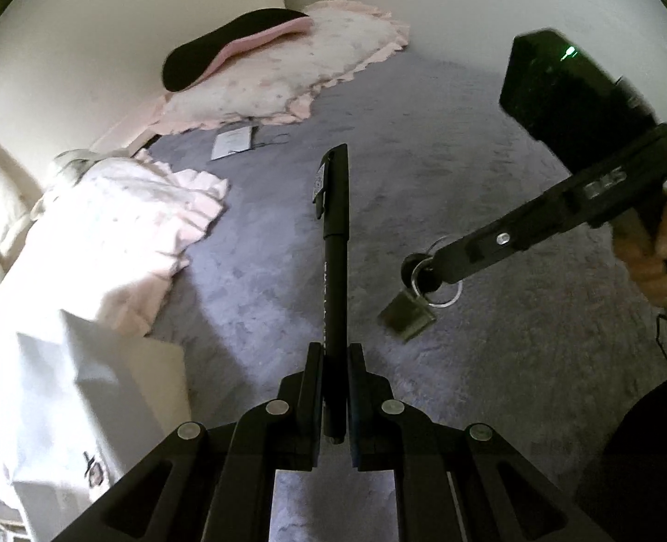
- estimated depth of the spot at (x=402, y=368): 0.235 m
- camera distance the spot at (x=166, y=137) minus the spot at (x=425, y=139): 0.120 m
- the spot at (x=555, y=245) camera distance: 0.271 m
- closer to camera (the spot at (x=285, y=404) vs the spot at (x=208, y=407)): The spot at (x=285, y=404)
